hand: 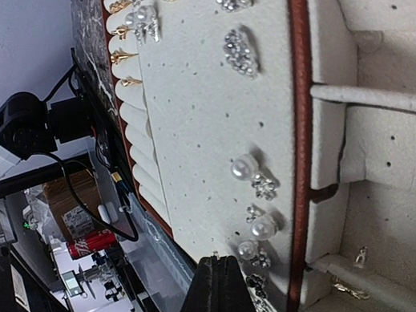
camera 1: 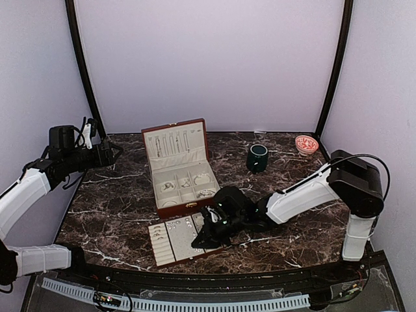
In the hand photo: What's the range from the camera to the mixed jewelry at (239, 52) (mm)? 64mm
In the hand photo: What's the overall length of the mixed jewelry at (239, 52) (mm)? 13mm
